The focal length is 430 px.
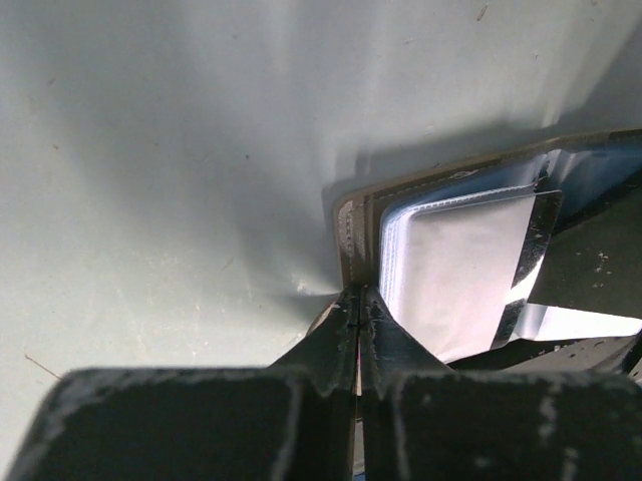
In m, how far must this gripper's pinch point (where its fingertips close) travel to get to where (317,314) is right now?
0.017

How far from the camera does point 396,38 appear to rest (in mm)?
105

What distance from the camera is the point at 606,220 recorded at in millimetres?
137

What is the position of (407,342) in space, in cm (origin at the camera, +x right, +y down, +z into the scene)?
(1.9, 2.2, 9.3)

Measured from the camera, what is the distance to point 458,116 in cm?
12.5

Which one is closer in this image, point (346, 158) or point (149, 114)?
point (149, 114)

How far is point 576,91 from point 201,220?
125mm

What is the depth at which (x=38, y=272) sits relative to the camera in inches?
4.34

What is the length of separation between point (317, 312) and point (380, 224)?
0.136 feet

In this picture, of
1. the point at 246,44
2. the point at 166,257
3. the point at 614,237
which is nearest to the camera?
the point at 246,44

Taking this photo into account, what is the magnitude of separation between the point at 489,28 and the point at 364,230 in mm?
67

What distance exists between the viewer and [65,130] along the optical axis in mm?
94

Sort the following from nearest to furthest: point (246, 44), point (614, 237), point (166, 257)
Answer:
point (246, 44)
point (166, 257)
point (614, 237)

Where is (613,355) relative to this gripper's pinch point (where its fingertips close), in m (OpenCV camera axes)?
(0.198, 0.064, 0.141)

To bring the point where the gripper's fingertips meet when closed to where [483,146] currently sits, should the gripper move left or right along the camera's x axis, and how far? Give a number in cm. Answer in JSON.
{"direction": "right", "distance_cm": 3.9}

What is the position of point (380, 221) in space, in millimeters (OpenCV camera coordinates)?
(19, -6, 133)

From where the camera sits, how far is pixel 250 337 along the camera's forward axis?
149 millimetres

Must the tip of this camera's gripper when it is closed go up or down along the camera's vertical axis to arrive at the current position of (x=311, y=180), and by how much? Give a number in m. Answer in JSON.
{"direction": "up", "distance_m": 0.036}

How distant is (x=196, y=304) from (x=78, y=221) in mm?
40

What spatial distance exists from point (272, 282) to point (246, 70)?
0.065 m

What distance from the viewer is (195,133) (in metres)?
0.103

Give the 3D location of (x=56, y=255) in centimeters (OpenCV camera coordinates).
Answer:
(-6.3, 0.3, 10.9)

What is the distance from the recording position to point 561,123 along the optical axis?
0.141 metres

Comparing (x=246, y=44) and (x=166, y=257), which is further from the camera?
(x=166, y=257)

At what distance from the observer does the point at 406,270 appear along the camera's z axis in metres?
0.139

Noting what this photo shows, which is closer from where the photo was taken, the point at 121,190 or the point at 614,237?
the point at 121,190

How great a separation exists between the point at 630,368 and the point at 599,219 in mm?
246
